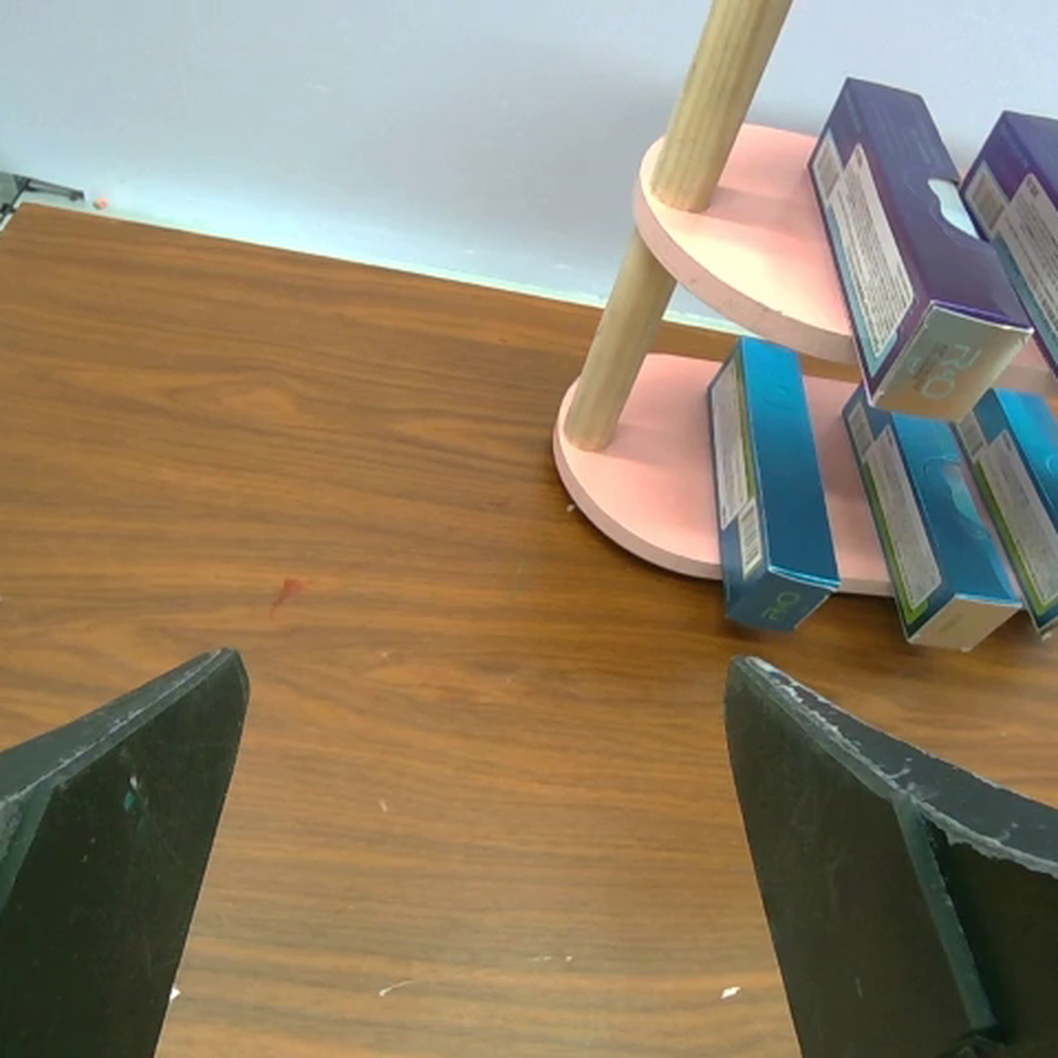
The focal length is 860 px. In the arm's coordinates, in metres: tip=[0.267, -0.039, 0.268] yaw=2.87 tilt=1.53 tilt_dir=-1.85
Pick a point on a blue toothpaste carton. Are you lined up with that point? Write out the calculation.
Blue toothpaste carton: pixel (772, 519)
Spot straight below the gripper: (378, 998)
Gap right in the image ≈ 0.178 m
Gap up in the image ≈ 0.216 m
Image right, in the arm's axes = (cos(yaw), sin(yaw)) = (cos(2.87), sin(2.87)) = (-0.963, 0.268)
Image up, in the arm's axes = (-sin(yaw), cos(yaw)) = (-0.268, -0.963)
Move = gap right × image right + gap up × image up = 0.178 × (-0.963, 0.268) + 0.216 × (-0.268, -0.963) = (-0.229, -0.160) m
New position = tip + move = (0.267, -0.039) + (-0.229, -0.160) = (0.038, -0.199) m
Length of the move = √((-0.229)² + (-0.160)²) = 0.279 m
Lined up (within 0.02 m)? 0.279 ≥ 0.02, so no
